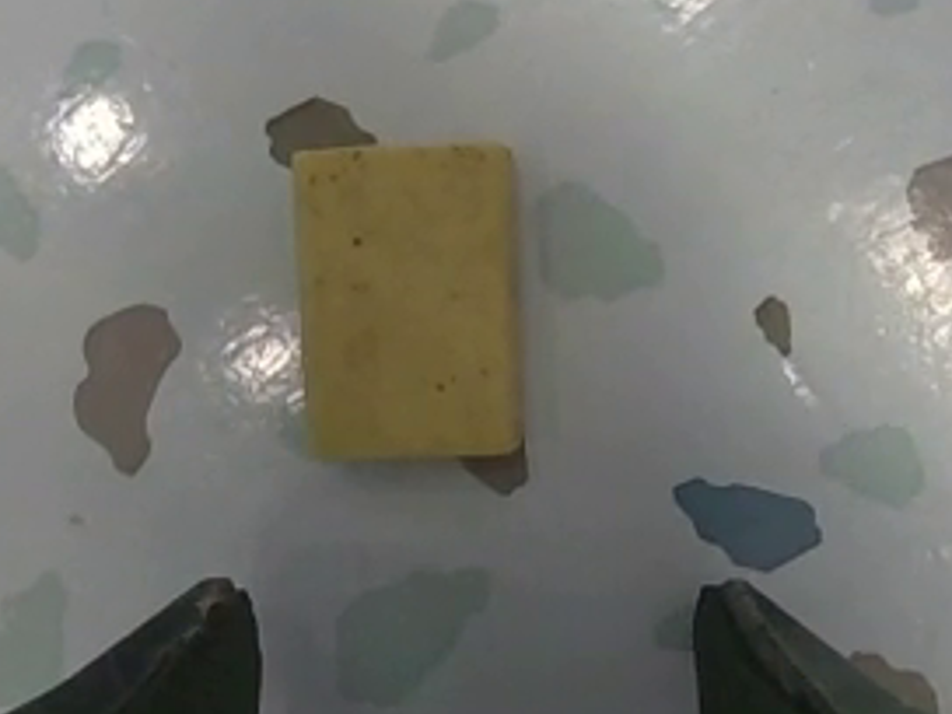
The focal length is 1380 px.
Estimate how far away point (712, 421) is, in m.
0.150
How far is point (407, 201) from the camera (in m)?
0.141
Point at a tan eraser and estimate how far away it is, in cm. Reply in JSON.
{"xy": [411, 306], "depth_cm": 14.3}
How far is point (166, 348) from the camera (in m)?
0.158
